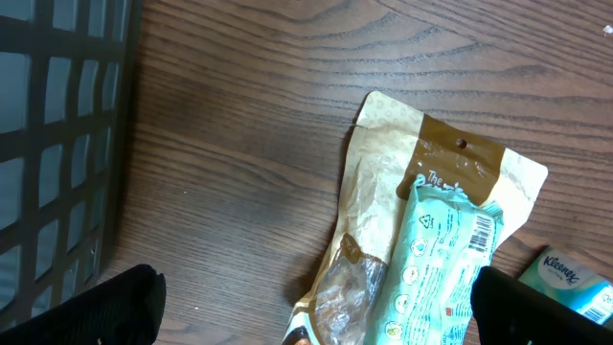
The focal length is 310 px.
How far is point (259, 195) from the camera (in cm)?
23.9
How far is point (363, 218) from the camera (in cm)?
21.4
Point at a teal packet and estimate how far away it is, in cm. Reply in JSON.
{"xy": [452, 229], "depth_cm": 20.5}
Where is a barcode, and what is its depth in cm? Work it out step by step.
Position in the image: (482, 233)
Edges: (477, 250), (485, 218)
Span in pixels = √((485 − 477)² + (250 − 218)²) = 33 px
True span ≈ 2.3 cm
Distance = focal length × true span ÷ span in pixels = 310 × 2.3 ÷ 33 = 21.6 cm
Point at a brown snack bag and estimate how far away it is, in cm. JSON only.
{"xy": [407, 149], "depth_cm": 21.4}
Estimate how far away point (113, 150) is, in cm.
18.9
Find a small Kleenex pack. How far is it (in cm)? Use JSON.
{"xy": [556, 276], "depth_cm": 23.2}
